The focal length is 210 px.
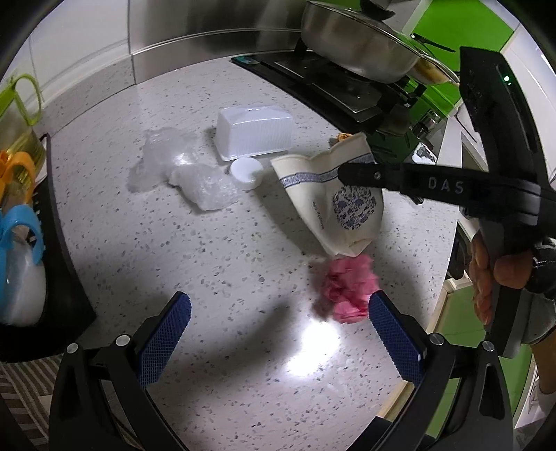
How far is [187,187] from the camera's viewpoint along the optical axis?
160mm

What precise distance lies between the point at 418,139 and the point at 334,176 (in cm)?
32.2

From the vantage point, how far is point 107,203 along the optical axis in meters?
0.153

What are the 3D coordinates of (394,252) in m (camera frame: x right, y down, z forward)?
(0.127, 0.019, 0.212)

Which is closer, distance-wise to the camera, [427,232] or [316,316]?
[316,316]

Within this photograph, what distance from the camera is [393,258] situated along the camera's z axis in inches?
8.19

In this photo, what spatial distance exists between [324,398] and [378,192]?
17.4cm

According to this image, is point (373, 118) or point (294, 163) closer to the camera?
point (294, 163)

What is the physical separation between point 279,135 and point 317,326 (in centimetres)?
18.0

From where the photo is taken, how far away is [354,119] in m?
0.281

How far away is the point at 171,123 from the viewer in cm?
20.7

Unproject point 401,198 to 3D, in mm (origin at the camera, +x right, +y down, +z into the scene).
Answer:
(164, -50, 252)

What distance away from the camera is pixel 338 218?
17.4 centimetres

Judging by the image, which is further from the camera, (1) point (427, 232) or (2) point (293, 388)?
(1) point (427, 232)

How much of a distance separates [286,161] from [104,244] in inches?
6.80

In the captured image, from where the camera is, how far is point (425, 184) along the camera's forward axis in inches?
3.40

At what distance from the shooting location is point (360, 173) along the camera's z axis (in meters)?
0.149

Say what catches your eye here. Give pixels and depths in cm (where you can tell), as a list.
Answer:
- steel pan (361, 49)
- white lid (246, 172): 18.8 cm
- white plastic tub (254, 134): 18.3 cm
- crumpled pink paper ball (348, 288): 14.6 cm
